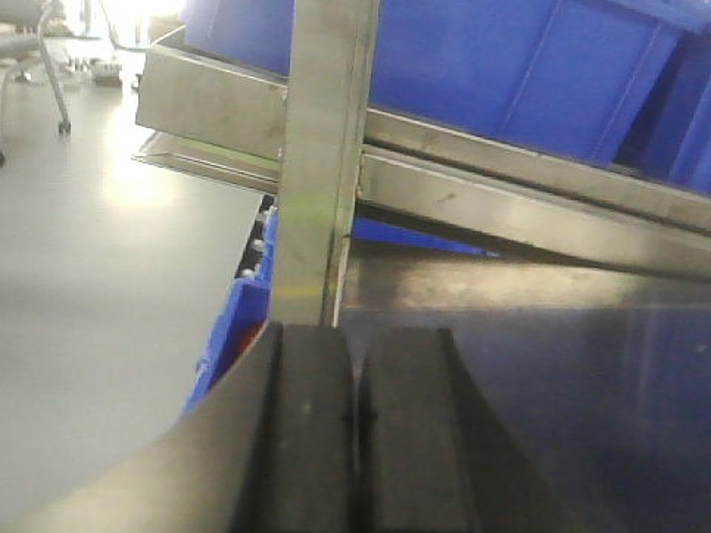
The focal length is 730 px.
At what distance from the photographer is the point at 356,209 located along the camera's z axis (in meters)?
0.609

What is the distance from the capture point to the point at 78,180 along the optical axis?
2.626 metres

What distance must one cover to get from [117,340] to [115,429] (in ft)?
1.053

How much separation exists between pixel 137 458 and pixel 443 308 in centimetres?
44.5

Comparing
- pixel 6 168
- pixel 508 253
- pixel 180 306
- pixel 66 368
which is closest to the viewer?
pixel 508 253

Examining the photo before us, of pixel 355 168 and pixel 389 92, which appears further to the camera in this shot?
pixel 389 92

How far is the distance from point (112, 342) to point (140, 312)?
14.8cm

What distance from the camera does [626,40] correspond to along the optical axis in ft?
2.200

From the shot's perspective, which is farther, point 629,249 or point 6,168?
point 6,168

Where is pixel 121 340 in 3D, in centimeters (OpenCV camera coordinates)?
(-56.1, 17.7, 175.8)

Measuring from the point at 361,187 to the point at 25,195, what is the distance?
2.193m

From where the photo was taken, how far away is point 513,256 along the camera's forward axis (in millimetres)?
628

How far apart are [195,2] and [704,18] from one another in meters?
0.460

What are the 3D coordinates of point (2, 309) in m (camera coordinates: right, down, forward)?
(-0.878, 0.107, 1.813)

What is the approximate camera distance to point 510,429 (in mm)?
407

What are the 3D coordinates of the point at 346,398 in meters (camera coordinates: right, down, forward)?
(-0.001, 0.018, 0.100)

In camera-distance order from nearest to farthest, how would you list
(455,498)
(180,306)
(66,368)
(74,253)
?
(455,498) → (66,368) → (180,306) → (74,253)

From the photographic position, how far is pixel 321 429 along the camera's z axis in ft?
0.305

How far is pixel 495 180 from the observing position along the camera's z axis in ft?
2.062

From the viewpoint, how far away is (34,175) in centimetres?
262.5

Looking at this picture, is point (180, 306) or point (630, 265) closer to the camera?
point (630, 265)

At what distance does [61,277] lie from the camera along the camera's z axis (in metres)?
1.985

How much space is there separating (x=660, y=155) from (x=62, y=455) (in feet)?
3.892
